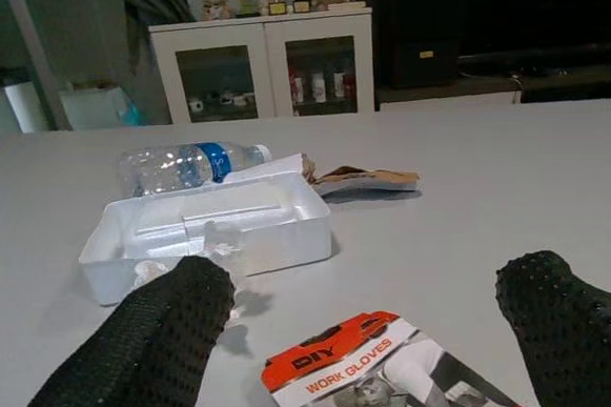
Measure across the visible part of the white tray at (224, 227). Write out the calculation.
Actual size ≈ 15.1 cm
Edge pixels: (81, 264), (324, 203)
Size in the image = √((324 - 81)² + (264 - 203)²) = 251 px
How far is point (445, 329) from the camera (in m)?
0.21
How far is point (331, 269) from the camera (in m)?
0.27
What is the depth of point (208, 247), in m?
0.22
